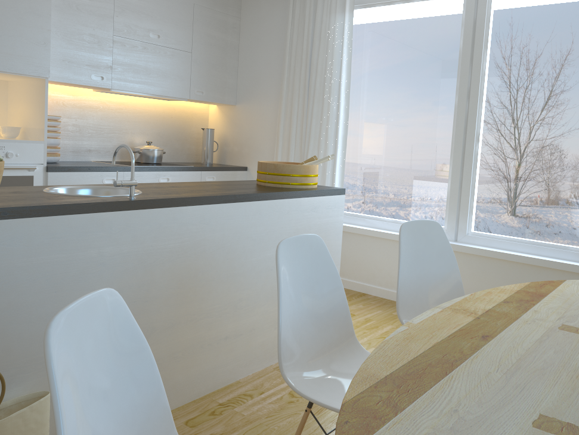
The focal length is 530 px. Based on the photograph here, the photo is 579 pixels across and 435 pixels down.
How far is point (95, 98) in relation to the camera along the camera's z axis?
446 centimetres

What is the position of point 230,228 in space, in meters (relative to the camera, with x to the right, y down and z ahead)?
(-0.28, 0.05, 2.53)

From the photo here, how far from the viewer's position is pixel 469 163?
388 cm

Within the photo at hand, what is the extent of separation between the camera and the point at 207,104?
544 centimetres

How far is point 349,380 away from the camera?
5.79ft

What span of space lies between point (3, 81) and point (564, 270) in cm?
414

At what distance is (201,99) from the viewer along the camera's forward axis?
16.0 ft

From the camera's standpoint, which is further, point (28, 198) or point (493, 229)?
point (493, 229)

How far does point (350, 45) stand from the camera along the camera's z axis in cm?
433

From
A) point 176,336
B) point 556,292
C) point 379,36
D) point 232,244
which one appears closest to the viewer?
point 556,292

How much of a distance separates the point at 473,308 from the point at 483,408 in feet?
2.24

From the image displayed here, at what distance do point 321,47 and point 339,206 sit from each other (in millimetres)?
1820

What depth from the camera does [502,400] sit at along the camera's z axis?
1.07m

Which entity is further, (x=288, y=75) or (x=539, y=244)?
(x=288, y=75)

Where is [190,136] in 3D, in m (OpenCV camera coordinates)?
(-1.00, -0.82, 5.32)

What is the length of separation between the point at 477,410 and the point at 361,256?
135 inches

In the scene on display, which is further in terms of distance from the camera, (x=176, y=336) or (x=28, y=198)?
(x=176, y=336)

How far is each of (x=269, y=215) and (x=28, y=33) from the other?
82.4 inches

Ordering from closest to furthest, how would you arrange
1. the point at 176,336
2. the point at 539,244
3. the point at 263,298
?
1. the point at 176,336
2. the point at 263,298
3. the point at 539,244

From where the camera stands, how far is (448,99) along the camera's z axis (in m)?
3.97

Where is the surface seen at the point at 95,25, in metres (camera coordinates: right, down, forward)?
(-1.48, -1.46, 3.94)

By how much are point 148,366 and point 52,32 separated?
3.31 metres

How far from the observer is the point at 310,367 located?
1.76 meters
